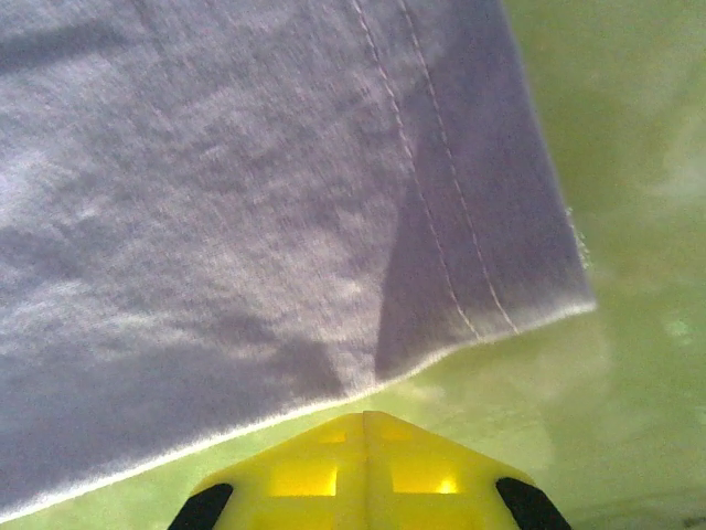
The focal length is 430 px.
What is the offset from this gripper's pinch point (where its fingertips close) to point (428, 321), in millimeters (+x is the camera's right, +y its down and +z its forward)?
(15, -24, 5)

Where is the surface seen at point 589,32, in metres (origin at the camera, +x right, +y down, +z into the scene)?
(0.039, -0.039, 0.072)

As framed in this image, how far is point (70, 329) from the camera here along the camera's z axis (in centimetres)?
10.8

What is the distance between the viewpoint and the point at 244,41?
0.077 metres

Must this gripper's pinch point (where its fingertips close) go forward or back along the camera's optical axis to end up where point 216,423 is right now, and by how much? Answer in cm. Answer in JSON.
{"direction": "forward", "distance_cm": 2.4}

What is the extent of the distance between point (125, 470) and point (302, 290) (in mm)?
86

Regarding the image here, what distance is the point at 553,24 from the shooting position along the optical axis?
0.235 ft

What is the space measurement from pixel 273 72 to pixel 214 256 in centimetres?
4.1

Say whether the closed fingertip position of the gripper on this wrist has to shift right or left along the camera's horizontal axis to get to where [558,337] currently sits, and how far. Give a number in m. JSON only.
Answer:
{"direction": "right", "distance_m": 0.044}

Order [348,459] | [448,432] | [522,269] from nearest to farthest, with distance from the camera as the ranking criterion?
[348,459] < [522,269] < [448,432]

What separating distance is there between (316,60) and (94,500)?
5.82 inches

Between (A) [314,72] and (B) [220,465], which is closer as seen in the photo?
(A) [314,72]

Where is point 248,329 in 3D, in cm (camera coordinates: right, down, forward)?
(-2.6, 1.5, 10.3)

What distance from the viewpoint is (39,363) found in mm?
114

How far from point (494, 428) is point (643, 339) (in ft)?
0.133

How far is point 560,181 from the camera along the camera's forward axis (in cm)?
8.2

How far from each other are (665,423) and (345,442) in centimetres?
8.2

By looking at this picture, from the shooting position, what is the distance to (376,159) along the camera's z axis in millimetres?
84

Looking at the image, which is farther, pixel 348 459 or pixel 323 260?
pixel 323 260

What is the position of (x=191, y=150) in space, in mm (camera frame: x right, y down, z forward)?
(-33, -23, 86)

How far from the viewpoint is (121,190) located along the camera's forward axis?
0.299 feet

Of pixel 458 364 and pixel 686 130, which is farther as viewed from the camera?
pixel 458 364

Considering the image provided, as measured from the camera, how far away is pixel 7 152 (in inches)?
3.55

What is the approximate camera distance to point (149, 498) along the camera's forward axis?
13.3 centimetres

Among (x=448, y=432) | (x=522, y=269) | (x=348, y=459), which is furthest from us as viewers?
(x=448, y=432)

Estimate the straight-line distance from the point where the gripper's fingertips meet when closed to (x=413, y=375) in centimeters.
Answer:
1.9

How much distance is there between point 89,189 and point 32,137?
0.048 ft
